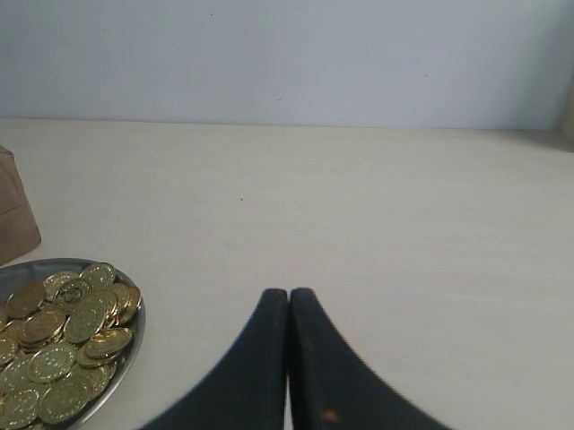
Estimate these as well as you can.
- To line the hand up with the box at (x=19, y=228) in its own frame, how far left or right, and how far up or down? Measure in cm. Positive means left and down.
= 25.2, 10.3
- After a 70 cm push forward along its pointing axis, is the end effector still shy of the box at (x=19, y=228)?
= no
